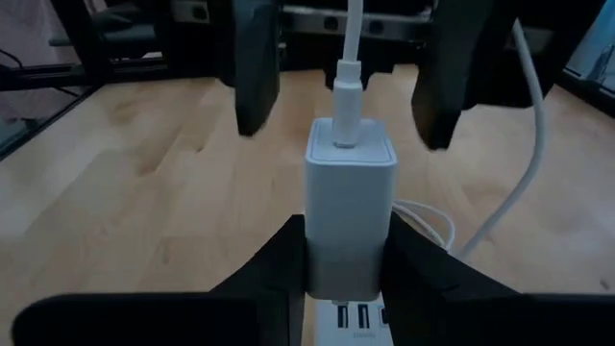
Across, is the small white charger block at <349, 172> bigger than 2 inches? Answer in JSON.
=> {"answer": false}
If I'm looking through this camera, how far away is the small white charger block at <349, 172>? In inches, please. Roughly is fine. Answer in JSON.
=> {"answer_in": 3}
